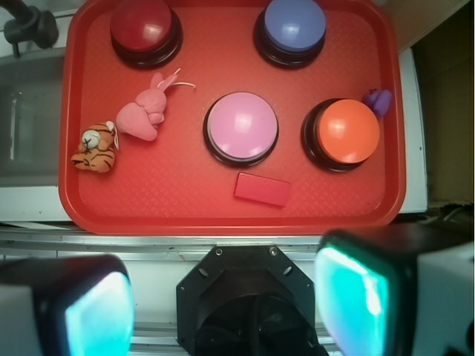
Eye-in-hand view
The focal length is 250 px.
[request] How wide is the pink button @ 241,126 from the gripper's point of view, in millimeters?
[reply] 77 millimeters
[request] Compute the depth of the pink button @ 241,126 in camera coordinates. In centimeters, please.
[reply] 26.2 centimeters
